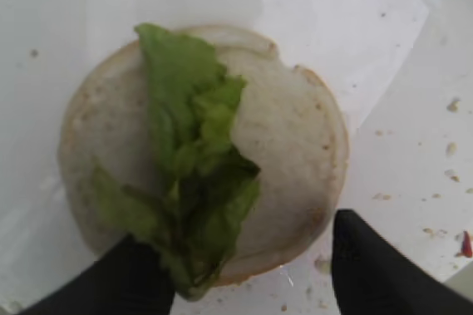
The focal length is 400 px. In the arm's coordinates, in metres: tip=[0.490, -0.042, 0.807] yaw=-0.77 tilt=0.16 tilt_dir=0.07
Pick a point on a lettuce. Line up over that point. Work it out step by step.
Lettuce: pixel (191, 170)
Going straight down, the gripper lands at: (249, 213)
Error right in the picture ~ -0.017 m
Error up in the picture ~ 0.024 m
Picture right, in the arm's axes = (cos(yaw), sin(yaw)) = (cos(-0.77), sin(-0.77)) = (0.718, -0.696)
Picture up, in the arm's axes = (-sin(yaw), cos(yaw)) = (0.696, 0.718)
Move = error right * picture right + error up * picture up = -0.017 * (0.718, -0.696) + 0.024 * (0.696, 0.718) = (0.004, 0.029) m
Goal = tip + move = (0.490, -0.042) + (0.004, 0.029) = (0.494, -0.013) m
Distance to move = sqrt(0.004**2 + 0.029**2) = 0.029 m
Lined up already (within 0.02 m)? 0.029 >= 0.02, so no
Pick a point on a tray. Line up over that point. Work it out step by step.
Tray: pixel (386, 50)
Going straight down, the gripper lands at: (249, 213)
Error right in the picture ~ 0.048 m
Error up in the picture ~ 0.054 m
Picture right, in the arm's axes = (cos(yaw), sin(yaw)) = (cos(-0.77), sin(-0.77)) = (0.718, -0.696)
Picture up, in the arm's axes = (-sin(yaw), cos(yaw)) = (0.696, 0.718)
Move = error right * picture right + error up * picture up = 0.048 * (0.718, -0.696) + 0.054 * (0.696, 0.718) = (0.072, 0.005) m
Goal = tip + move = (0.490, -0.042) + (0.072, 0.005) = (0.562, -0.037) m
Distance to move = sqrt(0.072**2 + 0.005**2) = 0.072 m
Lined up already (within 0.02 m)? 0.072 >= 0.02, so no
